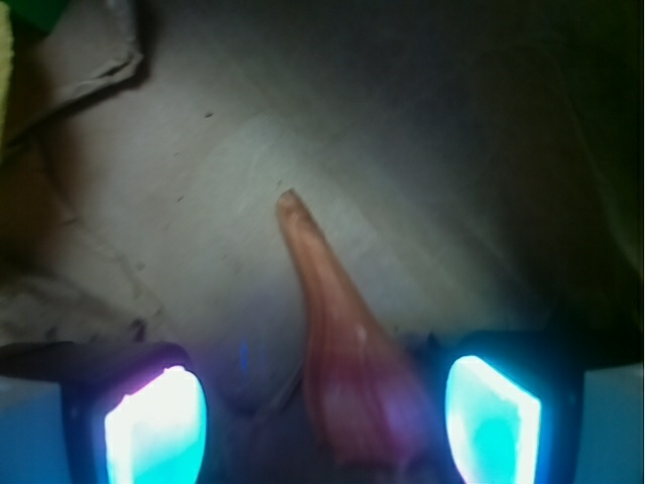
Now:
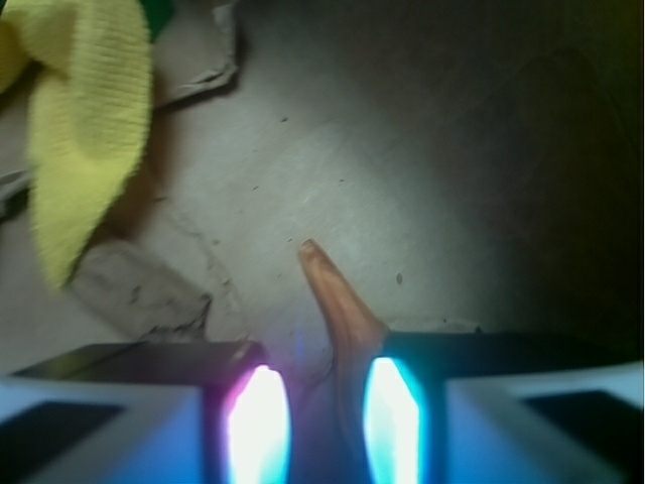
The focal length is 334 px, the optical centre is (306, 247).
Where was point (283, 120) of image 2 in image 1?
[207, 115]
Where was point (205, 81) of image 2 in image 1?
[107, 74]
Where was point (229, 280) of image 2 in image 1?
[160, 310]
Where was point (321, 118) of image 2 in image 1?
[252, 110]
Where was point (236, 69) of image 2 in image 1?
[142, 57]
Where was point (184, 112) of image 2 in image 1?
[88, 112]
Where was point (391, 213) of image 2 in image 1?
[339, 217]
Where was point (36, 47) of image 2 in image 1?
out of view
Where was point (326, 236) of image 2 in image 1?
[267, 249]
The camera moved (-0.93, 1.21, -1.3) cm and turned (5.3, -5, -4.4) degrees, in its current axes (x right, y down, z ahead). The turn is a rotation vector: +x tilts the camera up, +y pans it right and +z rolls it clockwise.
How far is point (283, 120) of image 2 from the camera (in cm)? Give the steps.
In image 1: (207, 115)
Lens distortion: small
Corrected for the turn = (207, 115) rotated by (-5.3, 5, 4.4) degrees = (249, 146)
Shift in x = 249 − 283 = -34 px
Pixels from centre = 249 − 306 = -57 px
Depth = (focal length × move right − pixels from centre × move ahead) / shift = (334 × (-0.93) − (-57) × (-1.3)) / (-34) = (-310.62 − 74.1) / (-34) = -384.72 / (-34) = 11.3 cm
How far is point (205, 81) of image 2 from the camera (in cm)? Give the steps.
In image 1: (107, 74)
Lens distortion: too large to triangulate
Depth ≈ 10.7 cm
